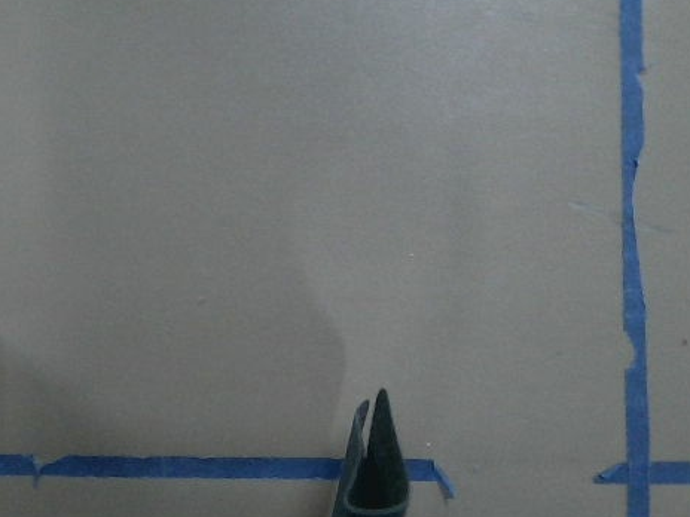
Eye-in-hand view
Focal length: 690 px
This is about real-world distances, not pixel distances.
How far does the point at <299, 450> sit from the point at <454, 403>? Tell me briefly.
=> 2.9 in or so.
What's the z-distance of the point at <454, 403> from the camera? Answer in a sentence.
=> Its depth is about 12.5 in.
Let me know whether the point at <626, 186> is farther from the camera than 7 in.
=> Yes.
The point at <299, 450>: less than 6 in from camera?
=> No.
